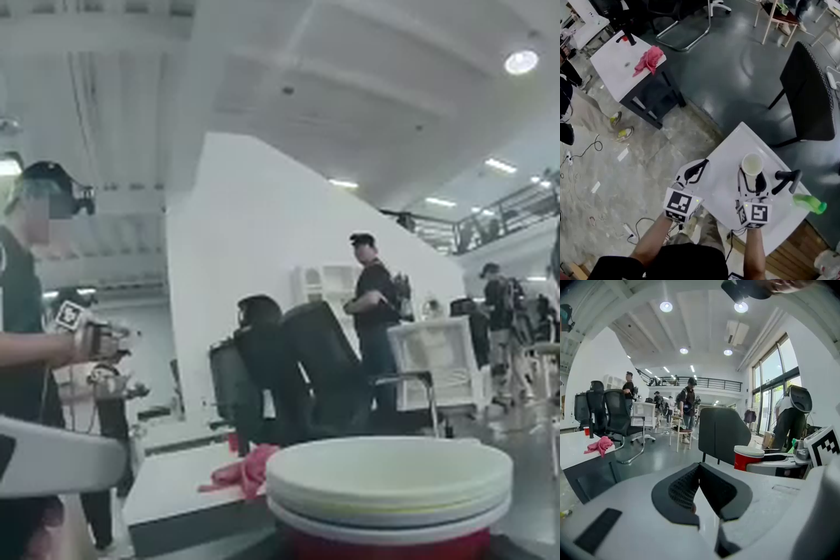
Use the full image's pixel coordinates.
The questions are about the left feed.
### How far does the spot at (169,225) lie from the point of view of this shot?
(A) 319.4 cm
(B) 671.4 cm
A

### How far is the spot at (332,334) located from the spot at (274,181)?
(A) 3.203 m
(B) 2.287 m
A

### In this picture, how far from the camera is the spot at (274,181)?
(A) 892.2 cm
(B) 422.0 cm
B

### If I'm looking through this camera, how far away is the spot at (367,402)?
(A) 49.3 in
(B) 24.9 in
A

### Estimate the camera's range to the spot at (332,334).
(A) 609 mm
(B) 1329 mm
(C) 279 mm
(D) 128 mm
B

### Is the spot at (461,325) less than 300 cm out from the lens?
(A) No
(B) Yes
B

